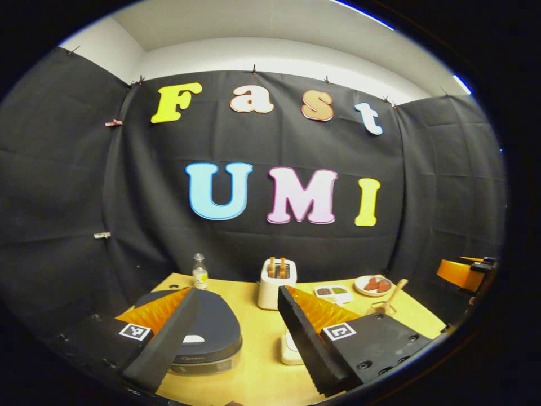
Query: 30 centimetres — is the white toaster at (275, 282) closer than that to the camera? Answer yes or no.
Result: No.
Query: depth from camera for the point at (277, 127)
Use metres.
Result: Approximately 0.863 metres.
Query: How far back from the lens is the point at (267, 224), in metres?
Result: It's roughly 0.853 metres from the lens.
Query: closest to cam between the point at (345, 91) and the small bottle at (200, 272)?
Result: The small bottle at (200, 272) is nearer.
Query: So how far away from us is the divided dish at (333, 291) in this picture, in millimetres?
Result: About 687 millimetres from the camera.
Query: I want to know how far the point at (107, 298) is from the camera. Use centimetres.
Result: Its depth is about 55.4 centimetres.
